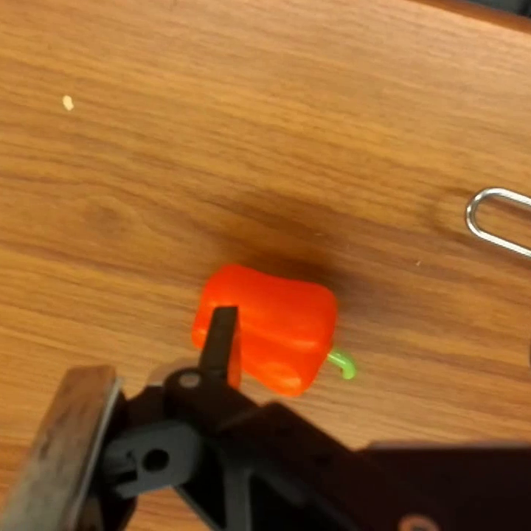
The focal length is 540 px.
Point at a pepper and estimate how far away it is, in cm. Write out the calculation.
Pixel: (287, 307)
Edge pixels: (265, 385), (291, 279)
Size in the image = √((291 - 265)² + (385 - 279)²) = 109 px
True size ≈ 4.4 cm
Distance = focal length × true size / size in the image = 540 × 4.4 / 109 = 21.8 cm
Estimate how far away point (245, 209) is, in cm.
23.9
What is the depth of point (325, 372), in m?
0.272
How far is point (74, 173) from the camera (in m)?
0.237
